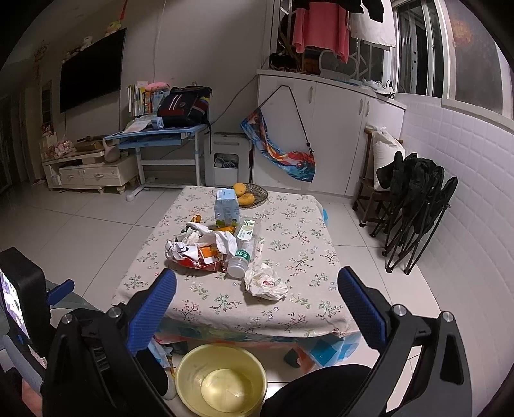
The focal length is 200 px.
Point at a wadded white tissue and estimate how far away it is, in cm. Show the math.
Location: (265, 282)
Edge pixels: (245, 272), (286, 295)
Span in pixels = √((286 − 245)² + (295 − 272)²) = 47 px
Actual span ≈ 9.0 cm
Distance from the camera = focal length × actual span / span in pixels = 200 × 9.0 / 47 = 38.3 cm
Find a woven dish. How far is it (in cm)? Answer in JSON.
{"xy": [257, 196], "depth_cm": 67.1}
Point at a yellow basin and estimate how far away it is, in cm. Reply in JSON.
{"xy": [222, 382], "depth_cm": 45.8}
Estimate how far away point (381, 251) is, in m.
1.100
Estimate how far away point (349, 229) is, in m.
1.295
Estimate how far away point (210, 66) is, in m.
1.243
